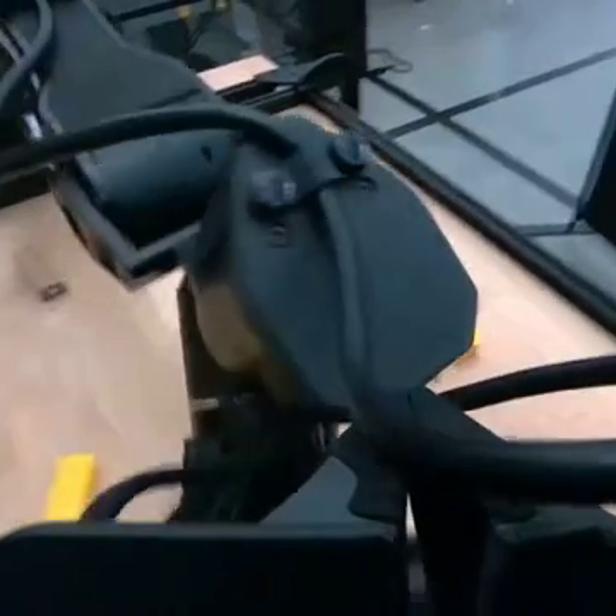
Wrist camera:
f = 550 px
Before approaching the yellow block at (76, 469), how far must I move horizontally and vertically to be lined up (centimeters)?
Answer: left 20.2 cm and down 17.8 cm
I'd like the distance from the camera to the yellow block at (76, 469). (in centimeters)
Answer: 37.6 cm
